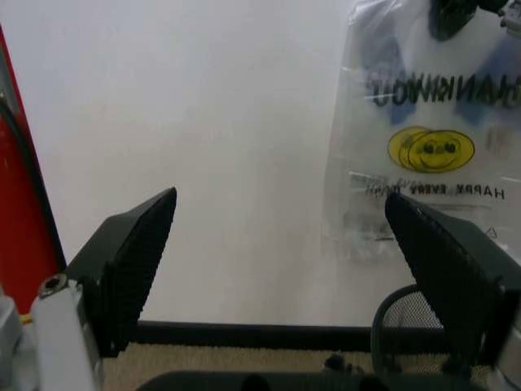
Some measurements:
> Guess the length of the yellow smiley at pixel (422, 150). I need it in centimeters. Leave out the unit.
15.2
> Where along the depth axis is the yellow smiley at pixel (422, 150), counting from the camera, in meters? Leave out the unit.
0.488
